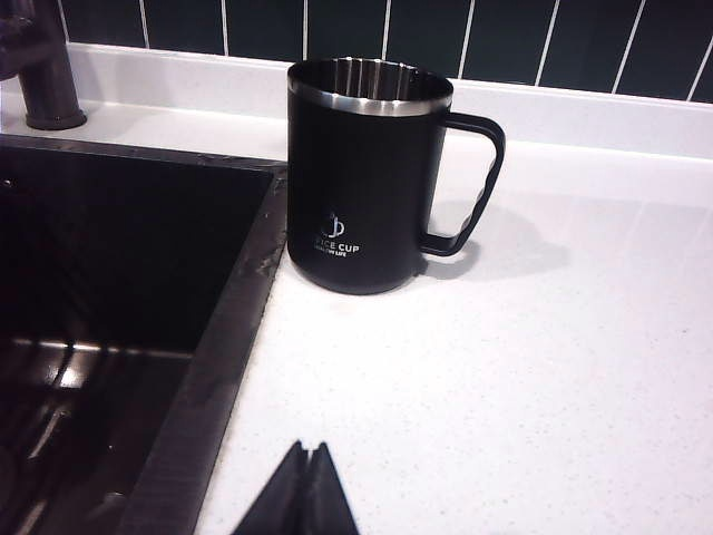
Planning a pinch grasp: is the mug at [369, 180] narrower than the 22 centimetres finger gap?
yes
